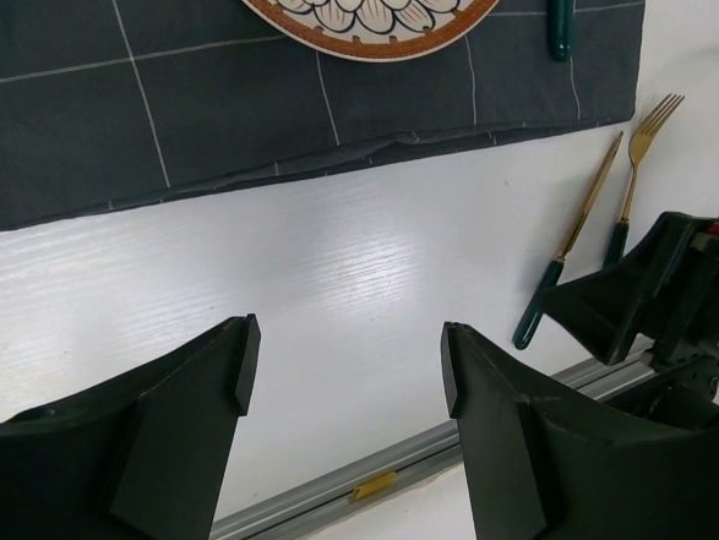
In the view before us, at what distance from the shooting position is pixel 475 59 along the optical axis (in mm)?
302

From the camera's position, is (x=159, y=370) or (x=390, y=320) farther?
(x=390, y=320)

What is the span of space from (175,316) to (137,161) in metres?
0.094

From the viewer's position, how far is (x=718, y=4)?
0.388 meters

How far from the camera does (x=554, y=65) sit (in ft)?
1.086

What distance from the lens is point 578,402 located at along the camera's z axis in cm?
8.4

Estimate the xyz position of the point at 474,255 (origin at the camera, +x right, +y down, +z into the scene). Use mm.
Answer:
(88, -11, 368)

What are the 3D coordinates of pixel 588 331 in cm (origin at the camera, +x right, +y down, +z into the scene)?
(15.5, 4.2, 32.2)

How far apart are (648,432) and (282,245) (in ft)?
0.845

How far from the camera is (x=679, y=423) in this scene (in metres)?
0.483

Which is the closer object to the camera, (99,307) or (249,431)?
(99,307)

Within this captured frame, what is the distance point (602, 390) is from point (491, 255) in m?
0.223

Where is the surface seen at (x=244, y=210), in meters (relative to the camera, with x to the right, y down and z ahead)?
(-0.068, -0.036, 0.288)

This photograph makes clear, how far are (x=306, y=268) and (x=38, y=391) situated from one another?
0.170 metres

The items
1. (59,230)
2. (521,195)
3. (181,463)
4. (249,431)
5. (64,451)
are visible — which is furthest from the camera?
(521,195)

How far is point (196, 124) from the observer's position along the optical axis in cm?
25.4

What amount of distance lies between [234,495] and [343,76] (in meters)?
0.296

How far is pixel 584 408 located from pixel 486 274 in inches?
12.07

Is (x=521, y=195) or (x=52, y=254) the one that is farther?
(x=521, y=195)

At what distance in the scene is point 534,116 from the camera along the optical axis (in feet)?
1.088

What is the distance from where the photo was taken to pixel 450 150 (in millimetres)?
326

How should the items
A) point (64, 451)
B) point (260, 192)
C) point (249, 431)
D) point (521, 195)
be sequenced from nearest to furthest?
point (64, 451)
point (260, 192)
point (249, 431)
point (521, 195)

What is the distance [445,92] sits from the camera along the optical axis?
0.980 feet
